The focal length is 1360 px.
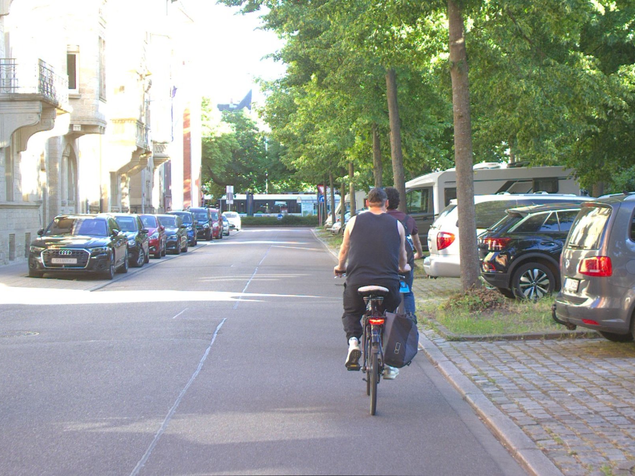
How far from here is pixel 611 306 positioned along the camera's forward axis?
44.0 ft

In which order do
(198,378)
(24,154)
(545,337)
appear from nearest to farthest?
(198,378) < (545,337) < (24,154)

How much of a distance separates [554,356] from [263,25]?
18885 mm

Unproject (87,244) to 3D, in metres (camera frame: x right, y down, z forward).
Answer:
(-5.19, 0.16, 30.61)

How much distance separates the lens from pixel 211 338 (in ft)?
51.1

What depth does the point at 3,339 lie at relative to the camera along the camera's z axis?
634 inches

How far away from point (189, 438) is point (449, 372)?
4.50 metres

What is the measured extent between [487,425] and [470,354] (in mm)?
4037

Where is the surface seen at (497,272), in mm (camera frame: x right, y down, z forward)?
(2843, 537, 21462)

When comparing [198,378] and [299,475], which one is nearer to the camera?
[299,475]

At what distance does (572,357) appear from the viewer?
45.2 ft

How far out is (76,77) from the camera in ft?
150

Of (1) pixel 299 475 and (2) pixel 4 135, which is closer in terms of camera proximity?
(1) pixel 299 475

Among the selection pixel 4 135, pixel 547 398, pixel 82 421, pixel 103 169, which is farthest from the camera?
pixel 103 169

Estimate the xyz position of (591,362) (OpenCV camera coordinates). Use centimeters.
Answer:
(269, 121, 1339)

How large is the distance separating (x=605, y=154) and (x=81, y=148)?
74.6 feet

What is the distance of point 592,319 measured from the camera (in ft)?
44.9

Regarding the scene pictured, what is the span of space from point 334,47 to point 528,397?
22114 mm

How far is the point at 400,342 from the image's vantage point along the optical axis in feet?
32.7

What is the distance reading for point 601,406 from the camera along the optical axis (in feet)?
34.3

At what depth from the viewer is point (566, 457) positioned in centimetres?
843

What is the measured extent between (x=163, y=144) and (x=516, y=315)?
4715 cm

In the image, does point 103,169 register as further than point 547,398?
Yes
